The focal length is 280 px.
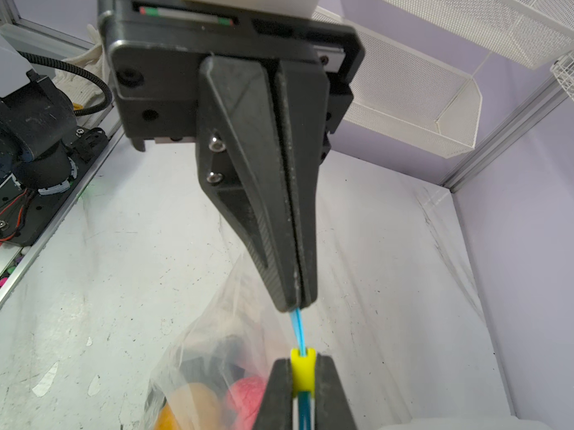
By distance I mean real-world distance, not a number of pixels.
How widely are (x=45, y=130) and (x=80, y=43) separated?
37.7cm

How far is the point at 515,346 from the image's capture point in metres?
0.467

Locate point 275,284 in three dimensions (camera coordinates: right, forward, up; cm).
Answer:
(-0.4, 9.7, -2.3)

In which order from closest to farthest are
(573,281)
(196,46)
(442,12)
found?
(196,46)
(442,12)
(573,281)

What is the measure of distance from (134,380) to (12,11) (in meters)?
0.684

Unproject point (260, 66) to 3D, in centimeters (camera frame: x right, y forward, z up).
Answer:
(-0.9, 9.6, 4.8)

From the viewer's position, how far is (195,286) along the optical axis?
399 millimetres

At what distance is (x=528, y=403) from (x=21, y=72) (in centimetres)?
79.1

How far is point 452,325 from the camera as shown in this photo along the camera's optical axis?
0.479m

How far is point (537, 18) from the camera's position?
303 mm

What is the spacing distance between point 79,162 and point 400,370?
569 millimetres

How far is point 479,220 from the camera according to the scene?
0.610 m

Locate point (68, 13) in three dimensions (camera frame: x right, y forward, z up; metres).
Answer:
(-0.418, 0.554, 0.362)

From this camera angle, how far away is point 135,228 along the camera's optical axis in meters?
0.420

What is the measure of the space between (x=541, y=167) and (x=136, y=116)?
2.197ft

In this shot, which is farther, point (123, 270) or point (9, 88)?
point (123, 270)

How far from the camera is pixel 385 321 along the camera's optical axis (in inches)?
17.64

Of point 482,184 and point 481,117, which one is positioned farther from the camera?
point 482,184

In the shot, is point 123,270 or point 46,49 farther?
point 46,49

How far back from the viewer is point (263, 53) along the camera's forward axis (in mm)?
99

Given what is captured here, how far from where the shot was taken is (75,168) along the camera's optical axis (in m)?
0.427

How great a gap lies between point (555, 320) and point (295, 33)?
56.6cm

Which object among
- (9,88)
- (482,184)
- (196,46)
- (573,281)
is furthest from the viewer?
(482,184)
